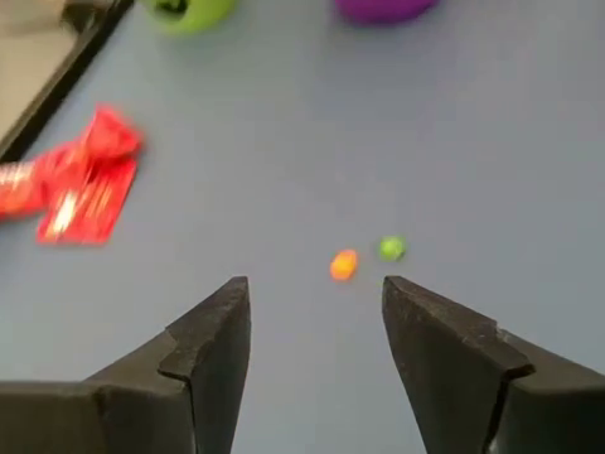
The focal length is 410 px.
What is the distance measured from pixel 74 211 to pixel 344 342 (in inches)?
9.78

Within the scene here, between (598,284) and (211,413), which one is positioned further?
(598,284)

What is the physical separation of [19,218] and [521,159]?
1.332 feet

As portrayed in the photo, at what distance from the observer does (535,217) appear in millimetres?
254

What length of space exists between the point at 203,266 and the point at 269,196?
72 mm

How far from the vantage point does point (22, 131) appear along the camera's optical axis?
40.3cm

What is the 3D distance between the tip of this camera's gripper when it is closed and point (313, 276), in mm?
151

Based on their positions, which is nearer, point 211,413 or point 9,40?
point 211,413

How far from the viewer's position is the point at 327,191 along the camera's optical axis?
29.8 centimetres

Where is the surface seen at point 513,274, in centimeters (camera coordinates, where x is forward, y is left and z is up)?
(23.7, -11.9, -2.7)

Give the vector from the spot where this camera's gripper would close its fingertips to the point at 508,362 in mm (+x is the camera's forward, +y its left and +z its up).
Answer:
(-46, -28, 0)

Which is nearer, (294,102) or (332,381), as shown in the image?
(332,381)

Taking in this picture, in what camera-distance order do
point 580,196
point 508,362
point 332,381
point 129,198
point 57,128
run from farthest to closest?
1. point 57,128
2. point 129,198
3. point 580,196
4. point 332,381
5. point 508,362

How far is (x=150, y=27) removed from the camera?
1.654 feet

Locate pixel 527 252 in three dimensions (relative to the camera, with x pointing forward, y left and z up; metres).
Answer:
(0.243, -0.130, -0.015)

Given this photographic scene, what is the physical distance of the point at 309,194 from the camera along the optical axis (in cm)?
29.9

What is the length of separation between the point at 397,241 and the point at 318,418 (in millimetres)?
114

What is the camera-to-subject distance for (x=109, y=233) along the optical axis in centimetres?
31.6

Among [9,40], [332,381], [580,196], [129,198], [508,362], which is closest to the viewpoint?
[508,362]

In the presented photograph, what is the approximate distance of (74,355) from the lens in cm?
26.1

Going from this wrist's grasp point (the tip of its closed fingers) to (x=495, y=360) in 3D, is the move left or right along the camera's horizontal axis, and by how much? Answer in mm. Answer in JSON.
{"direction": "right", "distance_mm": 26}

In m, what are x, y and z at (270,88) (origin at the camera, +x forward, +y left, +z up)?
(0.381, 0.031, 0.129)

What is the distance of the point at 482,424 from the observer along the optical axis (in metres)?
0.064

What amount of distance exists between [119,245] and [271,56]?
240 millimetres

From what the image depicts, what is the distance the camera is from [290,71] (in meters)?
0.390

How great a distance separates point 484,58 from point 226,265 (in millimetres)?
268

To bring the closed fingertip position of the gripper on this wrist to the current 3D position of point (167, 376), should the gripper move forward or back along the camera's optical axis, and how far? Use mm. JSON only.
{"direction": "back", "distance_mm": 52}
